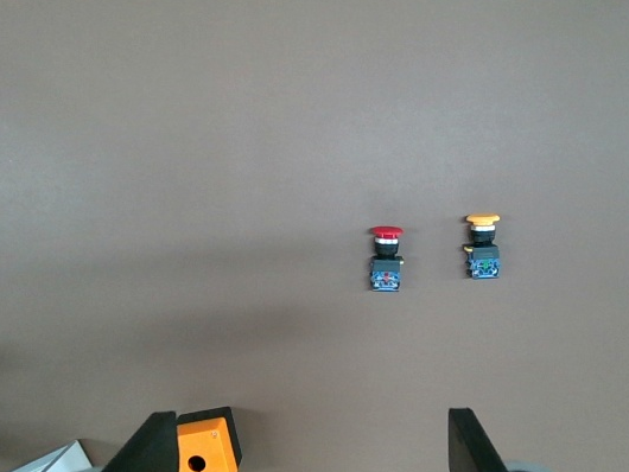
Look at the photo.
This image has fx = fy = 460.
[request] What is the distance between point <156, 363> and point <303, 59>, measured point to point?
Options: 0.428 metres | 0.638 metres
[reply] 0.428 metres
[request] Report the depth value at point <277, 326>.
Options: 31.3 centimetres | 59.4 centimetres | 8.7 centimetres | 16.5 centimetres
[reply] 59.4 centimetres
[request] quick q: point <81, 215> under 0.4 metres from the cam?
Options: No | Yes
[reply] No
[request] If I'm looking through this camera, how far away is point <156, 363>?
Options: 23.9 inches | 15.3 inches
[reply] 23.9 inches
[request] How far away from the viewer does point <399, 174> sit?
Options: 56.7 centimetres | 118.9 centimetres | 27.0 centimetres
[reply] 56.7 centimetres
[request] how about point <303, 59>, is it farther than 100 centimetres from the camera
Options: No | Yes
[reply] No
